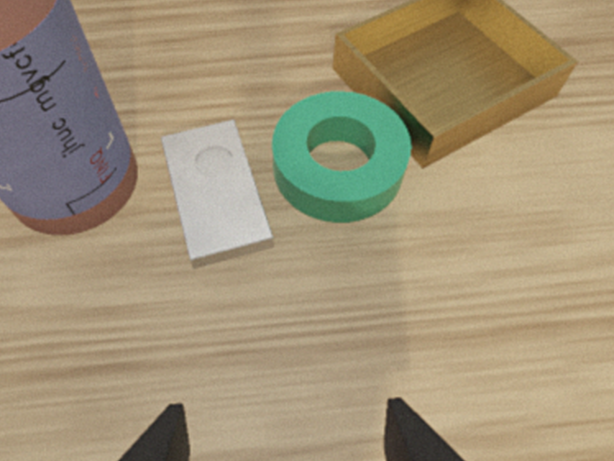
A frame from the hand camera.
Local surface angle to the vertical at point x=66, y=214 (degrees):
1
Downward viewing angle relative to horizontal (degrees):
61
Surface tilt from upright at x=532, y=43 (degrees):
1
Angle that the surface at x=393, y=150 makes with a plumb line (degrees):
90
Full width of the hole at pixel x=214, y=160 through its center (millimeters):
19
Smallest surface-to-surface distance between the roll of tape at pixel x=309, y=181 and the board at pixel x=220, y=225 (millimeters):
11
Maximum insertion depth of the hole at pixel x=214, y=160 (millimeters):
3
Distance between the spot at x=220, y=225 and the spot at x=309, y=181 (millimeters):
44
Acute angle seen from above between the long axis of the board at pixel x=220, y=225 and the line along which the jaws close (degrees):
75
